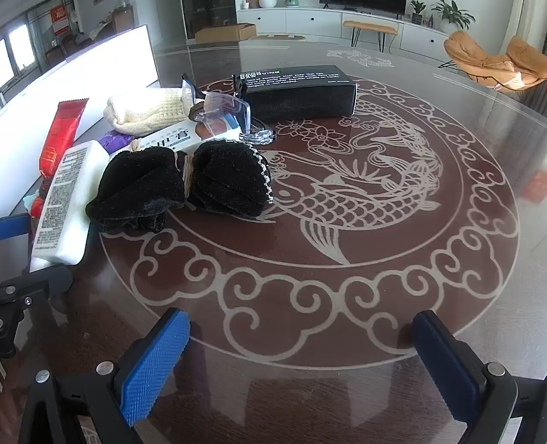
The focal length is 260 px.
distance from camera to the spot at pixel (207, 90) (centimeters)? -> Depth: 28.0 centimeters.
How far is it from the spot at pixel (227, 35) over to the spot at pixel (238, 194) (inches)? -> 110.7 inches
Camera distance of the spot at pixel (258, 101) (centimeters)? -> 19.3 centimeters, roughly.
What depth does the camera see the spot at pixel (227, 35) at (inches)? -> 85.3 inches from the camera.
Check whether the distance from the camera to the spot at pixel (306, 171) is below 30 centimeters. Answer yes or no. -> Yes.
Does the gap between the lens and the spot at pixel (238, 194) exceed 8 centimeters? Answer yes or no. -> Yes.
